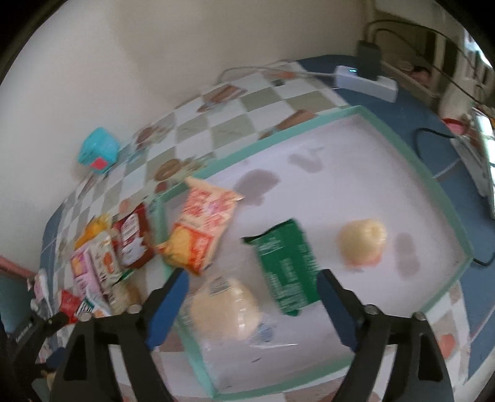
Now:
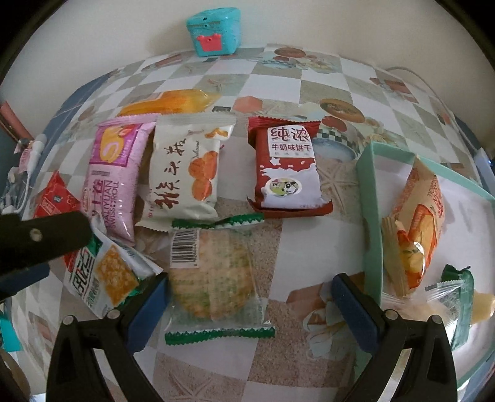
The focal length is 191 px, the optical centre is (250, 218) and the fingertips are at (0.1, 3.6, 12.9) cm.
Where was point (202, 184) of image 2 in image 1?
[109, 267]
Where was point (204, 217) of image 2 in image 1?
[117, 279]
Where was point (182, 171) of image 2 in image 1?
[102, 265]
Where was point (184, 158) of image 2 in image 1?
[101, 259]
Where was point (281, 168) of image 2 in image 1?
[127, 245]
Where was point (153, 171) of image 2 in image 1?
[96, 269]
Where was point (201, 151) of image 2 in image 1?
[103, 253]
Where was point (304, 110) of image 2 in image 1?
[146, 190]
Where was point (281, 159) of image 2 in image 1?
[127, 240]
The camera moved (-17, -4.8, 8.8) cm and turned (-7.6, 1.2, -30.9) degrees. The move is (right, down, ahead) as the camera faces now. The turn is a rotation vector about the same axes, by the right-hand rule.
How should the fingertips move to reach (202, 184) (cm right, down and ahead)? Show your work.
In image 1: (109, 267)
Lens distortion: too large to triangulate
Depth ≈ 11.1 cm
Right of the camera = (x − centre x) × depth / focal length = (202 − 250) × 11.1 / 191 = -2.8 cm
Down from the camera = (y − centre y) × depth / focal length = (184 − 218) × 11.1 / 191 = -2.0 cm
From the fingertips = (right, down, depth) − fingertips = (-2.8, -2.0, 11.1) − (0.1, 3.6, 12.9) = (-2.9, -5.6, -1.8) cm
Is that point where the fingertips would close? no
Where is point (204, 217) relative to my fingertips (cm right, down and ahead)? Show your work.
In image 1: (117, 279)
Lens distortion: too large to triangulate
Depth ≈ 11.7 cm
Right of the camera = (x − centre x) × depth / focal length = (204 − 250) × 11.7 / 191 = -2.8 cm
Down from the camera = (y − centre y) × depth / focal length = (217 − 218) × 11.7 / 191 = -0.1 cm
From the fingertips = (right, down, depth) − fingertips = (-2.8, -0.1, 11.7) − (0.1, 3.6, 12.9) = (-2.9, -3.7, -1.2) cm
Is that point where the fingertips would close? no
